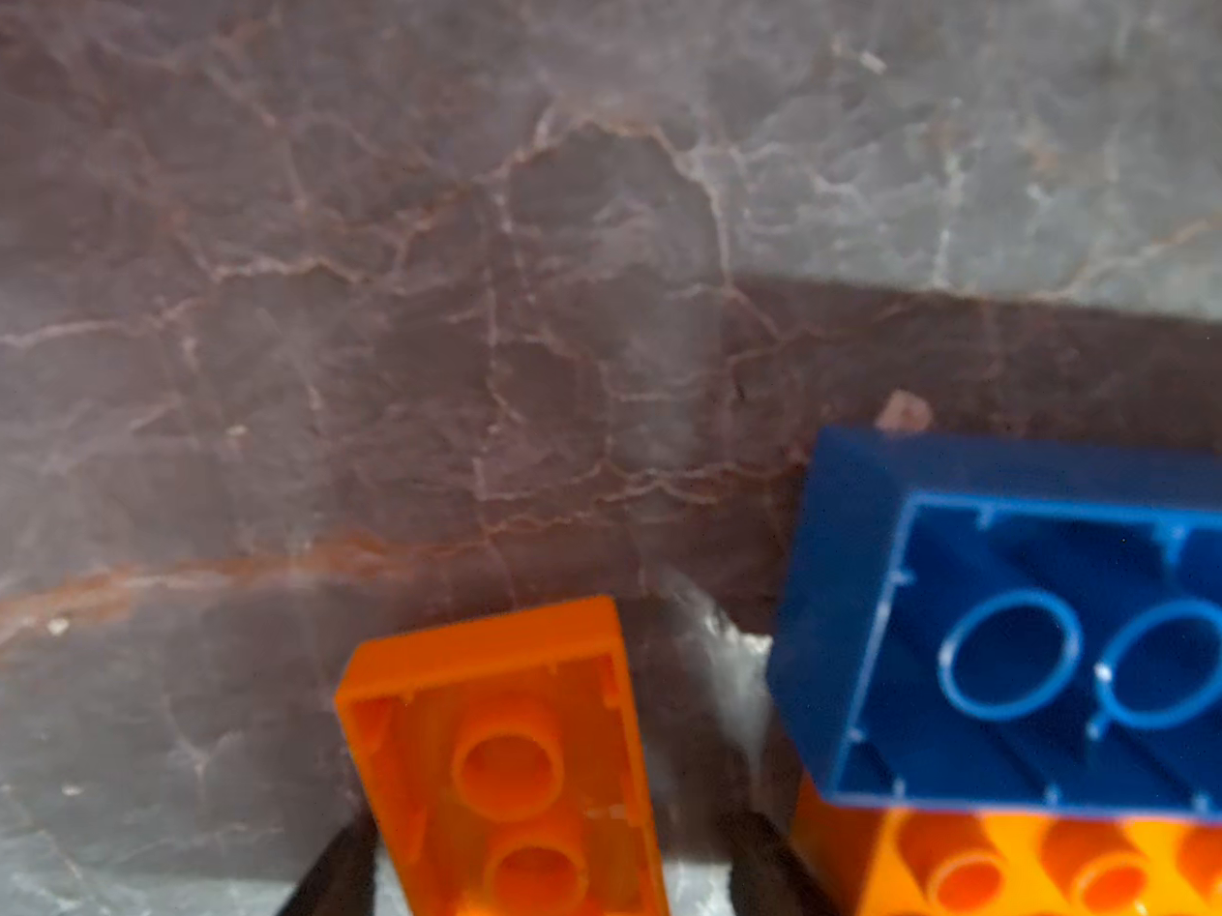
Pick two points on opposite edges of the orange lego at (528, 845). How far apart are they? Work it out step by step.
Actual span ≈ 3.1 cm
Opposite edges: (397, 871), (652, 822)
Span in the image = √((652 - 397)² + (871 - 822)²) = 260 px
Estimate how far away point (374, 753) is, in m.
0.074
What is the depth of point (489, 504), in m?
0.079
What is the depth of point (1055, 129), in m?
0.067
